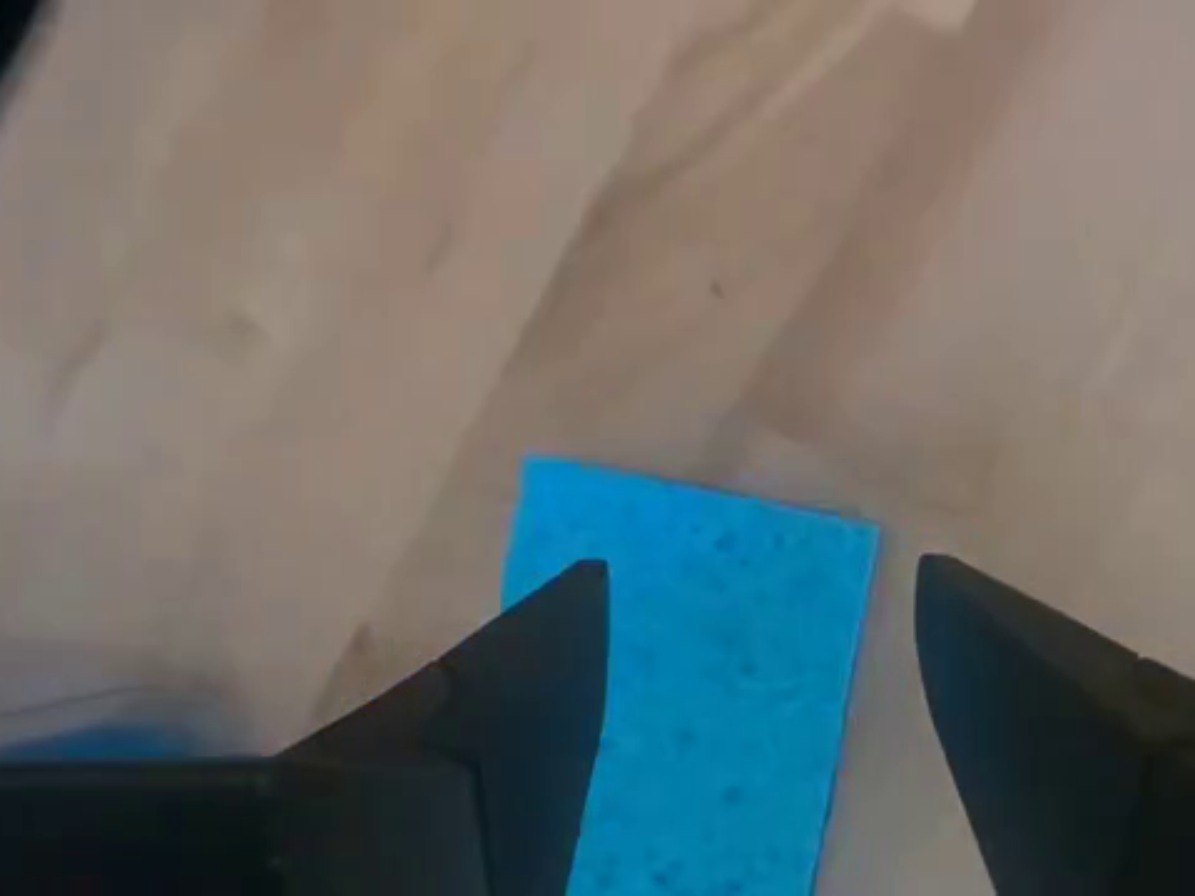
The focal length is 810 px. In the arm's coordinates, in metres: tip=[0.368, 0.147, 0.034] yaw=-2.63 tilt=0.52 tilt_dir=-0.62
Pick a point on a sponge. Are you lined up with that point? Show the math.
Sponge: at (695, 673)
Going straight down, the gripper lands at: (791, 580)
Gap right in the image ≈ -0.017 m
Gap up in the image ≈ -0.016 m
Image right, in the arm's axes = (cos(yaw), sin(yaw)) = (cos(-2.63), sin(-2.63)) = (-0.872, -0.490)
Image up, in the arm's axes = (-sin(yaw), cos(yaw)) = (0.490, -0.872)
Move = gap right × image right + gap up × image up = -0.017 × (-0.872, -0.490) + (-0.016) × (0.490, -0.872) = (0.007, 0.022) m
Target = tip + move = (0.368, 0.147) + (0.007, 0.022) = (0.375, 0.169) m
Distance to move = √(0.007² + 0.022²) = 0.023 m
Lined up (within 0.02 m)? 0.023 ≥ 0.02, so no
